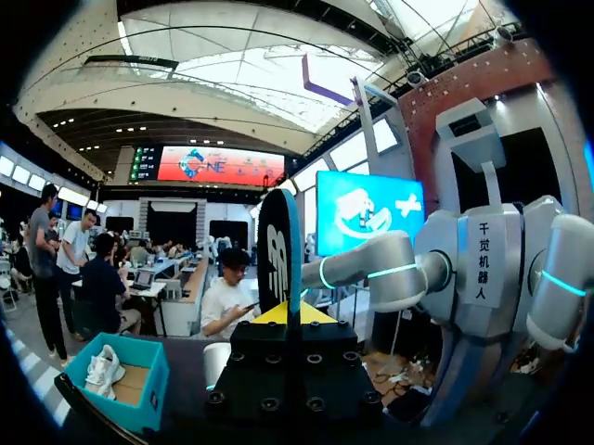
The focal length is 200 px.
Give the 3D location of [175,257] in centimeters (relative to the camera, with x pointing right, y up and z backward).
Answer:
(-299.2, -75.4, -424.5)

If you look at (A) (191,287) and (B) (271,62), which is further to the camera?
(B) (271,62)

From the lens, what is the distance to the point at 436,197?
1820 millimetres

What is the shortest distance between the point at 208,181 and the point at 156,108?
287.6 cm

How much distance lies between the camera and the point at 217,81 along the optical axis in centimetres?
365.4

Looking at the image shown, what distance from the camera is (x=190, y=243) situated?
5439 millimetres

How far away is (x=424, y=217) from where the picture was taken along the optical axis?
5.093 feet

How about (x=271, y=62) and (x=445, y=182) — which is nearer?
(x=445, y=182)

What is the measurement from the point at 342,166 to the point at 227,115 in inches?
142.73

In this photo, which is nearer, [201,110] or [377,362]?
[377,362]

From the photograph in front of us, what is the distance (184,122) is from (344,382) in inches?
245.22

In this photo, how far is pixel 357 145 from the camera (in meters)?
3.012

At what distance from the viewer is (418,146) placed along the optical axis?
2.017 metres

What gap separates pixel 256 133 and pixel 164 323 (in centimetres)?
525.8

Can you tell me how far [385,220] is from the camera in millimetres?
1481

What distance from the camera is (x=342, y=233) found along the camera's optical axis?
144.0 cm

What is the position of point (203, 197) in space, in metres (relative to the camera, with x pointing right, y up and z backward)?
(-2.889, 0.959, -5.694)
